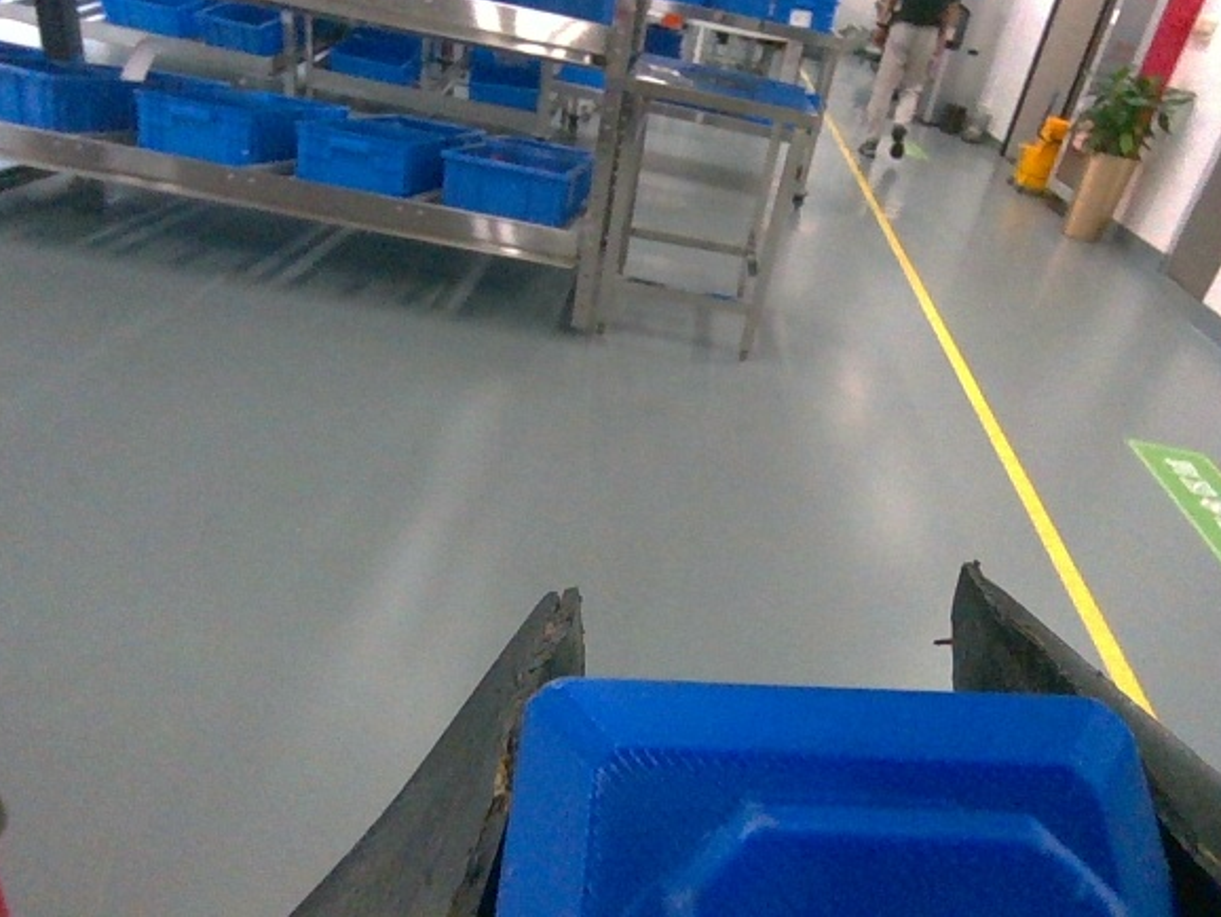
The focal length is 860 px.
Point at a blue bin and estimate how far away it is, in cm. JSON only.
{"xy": [666, 799], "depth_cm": 6.2}
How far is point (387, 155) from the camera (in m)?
2.357
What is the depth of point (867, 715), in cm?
6.4
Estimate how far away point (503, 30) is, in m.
2.116
